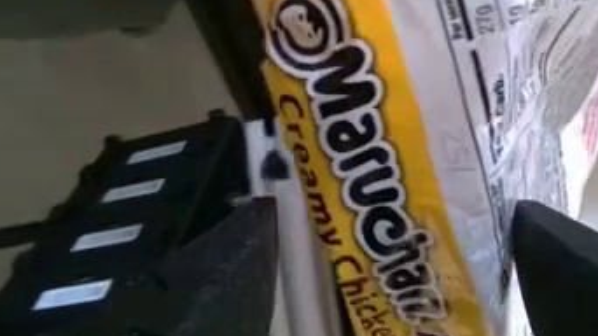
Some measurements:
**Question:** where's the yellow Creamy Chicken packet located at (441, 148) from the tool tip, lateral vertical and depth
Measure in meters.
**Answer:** right 0.004, up 0.023, back 0.016

